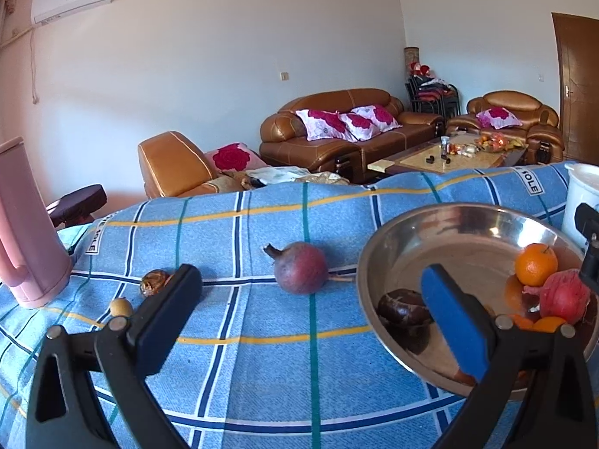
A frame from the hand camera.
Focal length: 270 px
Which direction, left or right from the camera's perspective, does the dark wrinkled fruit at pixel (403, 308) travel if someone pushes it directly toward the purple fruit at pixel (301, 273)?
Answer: left
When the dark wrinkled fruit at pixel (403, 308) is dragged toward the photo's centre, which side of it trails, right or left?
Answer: right
